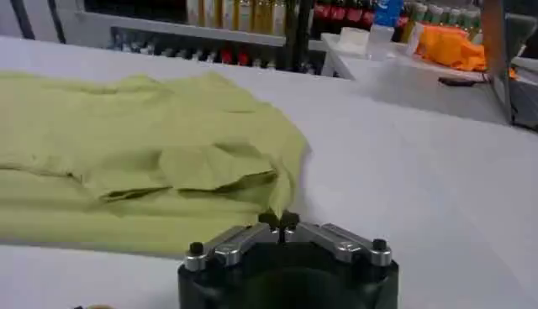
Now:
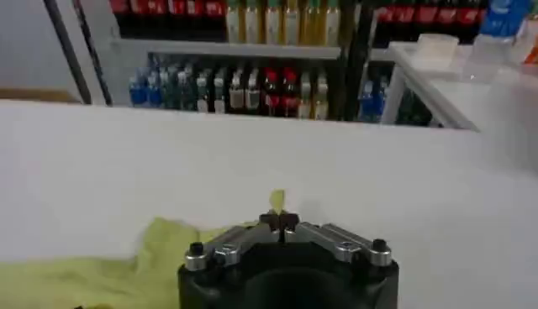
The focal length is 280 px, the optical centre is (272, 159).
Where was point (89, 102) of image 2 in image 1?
hidden
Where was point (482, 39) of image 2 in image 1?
[374, 27]
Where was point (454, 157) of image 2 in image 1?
[330, 90]
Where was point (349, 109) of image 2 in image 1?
hidden
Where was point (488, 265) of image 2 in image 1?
[321, 126]
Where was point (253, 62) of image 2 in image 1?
[211, 48]
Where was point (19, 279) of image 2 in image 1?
[38, 112]
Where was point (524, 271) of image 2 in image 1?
[339, 129]
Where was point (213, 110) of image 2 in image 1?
hidden
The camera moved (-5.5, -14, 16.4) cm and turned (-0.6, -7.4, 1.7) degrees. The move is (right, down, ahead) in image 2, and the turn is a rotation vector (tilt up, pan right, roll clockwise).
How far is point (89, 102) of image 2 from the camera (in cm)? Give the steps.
Same point in image 1: hidden, so can't triangulate
Depth ≈ 193.1 cm
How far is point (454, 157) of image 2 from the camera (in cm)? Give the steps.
Same point in image 1: (330, 90)
Lens distortion: small
Corrected for the turn = (330, 90) rotated by (0.6, 7.4, -1.7) degrees = (367, 82)
Parallax in x = 367 − 454 = -87 px
Pixels from centre = 367 − 272 = 95 px
Depth = (focal length × move right − pixels from centre × move ahead) ÷ parallax = (280 × (-5.5) − 95 × 16.4) ÷ (-87) = (-1540 − 1558) ÷ (-87) = -3098 ÷ (-87) = 35.6 cm
